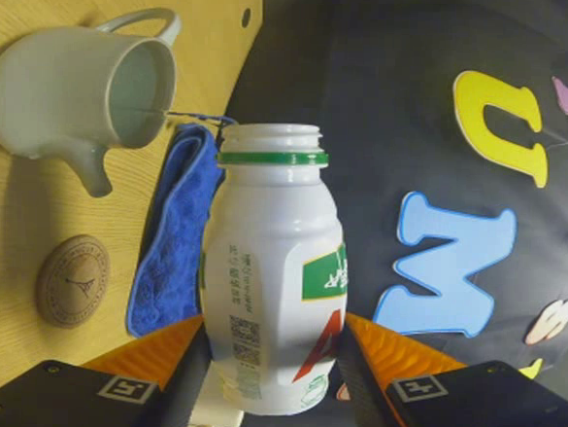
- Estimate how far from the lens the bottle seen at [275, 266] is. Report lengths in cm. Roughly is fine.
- 10 cm
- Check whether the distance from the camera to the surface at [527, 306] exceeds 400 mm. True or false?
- true
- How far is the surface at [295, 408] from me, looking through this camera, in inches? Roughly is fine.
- 5 in
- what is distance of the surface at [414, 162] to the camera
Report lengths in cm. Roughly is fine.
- 56 cm
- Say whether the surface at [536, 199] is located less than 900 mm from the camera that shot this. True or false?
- true
